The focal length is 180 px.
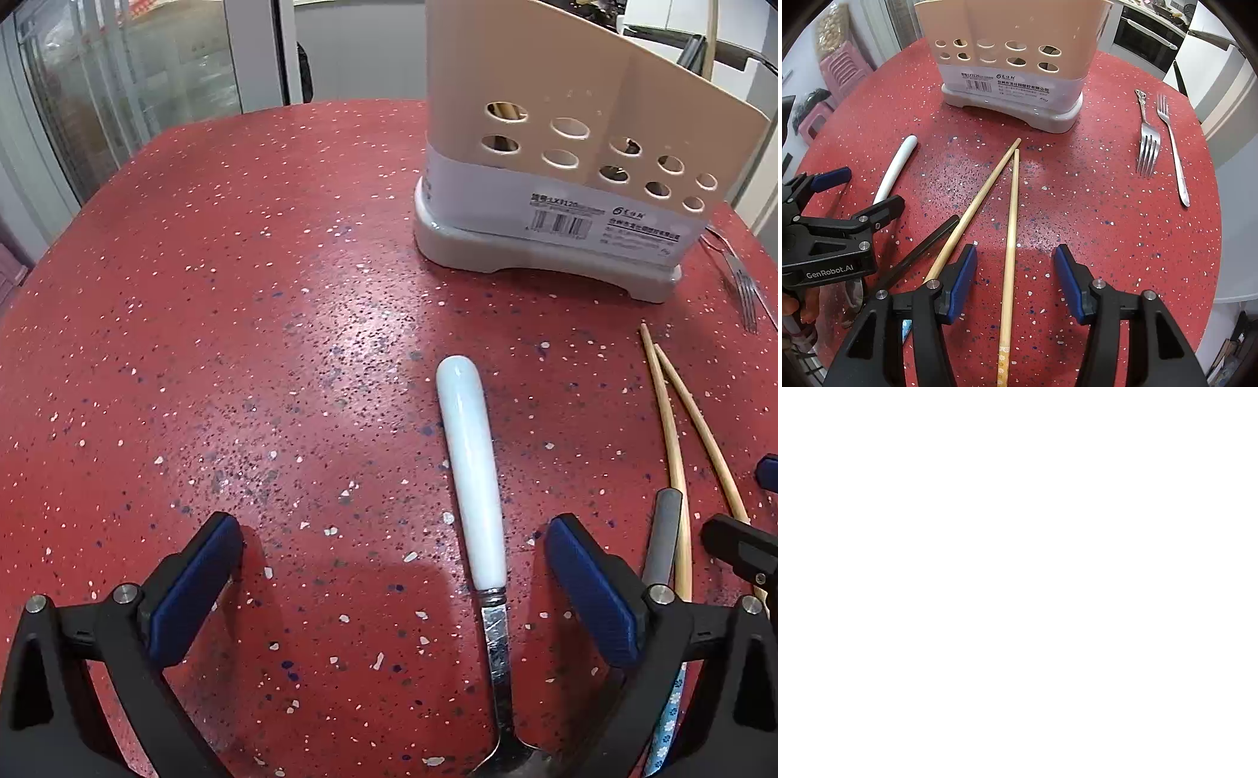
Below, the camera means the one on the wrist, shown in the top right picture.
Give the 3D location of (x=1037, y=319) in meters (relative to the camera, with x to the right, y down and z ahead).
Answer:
(0.016, 0.081, 0.109)

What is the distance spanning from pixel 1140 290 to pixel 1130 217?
6.4 cm

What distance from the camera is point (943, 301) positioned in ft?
0.218

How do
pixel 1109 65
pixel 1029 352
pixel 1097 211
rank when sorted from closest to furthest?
pixel 1029 352, pixel 1097 211, pixel 1109 65

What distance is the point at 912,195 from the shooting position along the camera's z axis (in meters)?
0.143

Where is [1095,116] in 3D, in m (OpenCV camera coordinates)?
(0.092, -0.099, 0.177)

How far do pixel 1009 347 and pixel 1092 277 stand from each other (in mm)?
78

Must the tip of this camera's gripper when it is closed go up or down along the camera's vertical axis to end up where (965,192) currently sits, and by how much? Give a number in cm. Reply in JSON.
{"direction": "up", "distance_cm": 4.5}

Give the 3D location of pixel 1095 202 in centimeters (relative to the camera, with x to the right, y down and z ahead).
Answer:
(6.7, 0.0, 14.0)

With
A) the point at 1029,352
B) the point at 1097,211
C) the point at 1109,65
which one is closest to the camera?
the point at 1029,352

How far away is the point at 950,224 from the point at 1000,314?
0.076 metres

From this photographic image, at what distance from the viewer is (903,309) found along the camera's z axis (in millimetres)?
60

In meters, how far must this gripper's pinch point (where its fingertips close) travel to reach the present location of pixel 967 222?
0.042

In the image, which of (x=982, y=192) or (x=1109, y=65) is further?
(x=1109, y=65)

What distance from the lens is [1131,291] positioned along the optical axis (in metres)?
0.113

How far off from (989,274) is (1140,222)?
13.3 centimetres

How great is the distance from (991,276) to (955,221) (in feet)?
0.161

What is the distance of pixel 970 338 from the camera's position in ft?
0.339

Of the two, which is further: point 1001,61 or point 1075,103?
point 1075,103

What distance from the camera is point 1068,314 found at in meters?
0.110

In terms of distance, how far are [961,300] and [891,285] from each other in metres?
0.086

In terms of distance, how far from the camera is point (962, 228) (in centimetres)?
13.0

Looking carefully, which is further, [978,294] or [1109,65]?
[1109,65]

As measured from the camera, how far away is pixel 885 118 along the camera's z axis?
0.608ft

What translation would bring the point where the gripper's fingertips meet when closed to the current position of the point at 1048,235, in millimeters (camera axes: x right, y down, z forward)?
(24, -13, 2)

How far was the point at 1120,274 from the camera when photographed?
11.9 centimetres

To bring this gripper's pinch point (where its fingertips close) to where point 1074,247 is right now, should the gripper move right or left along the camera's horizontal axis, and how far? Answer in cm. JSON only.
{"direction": "right", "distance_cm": 4.3}
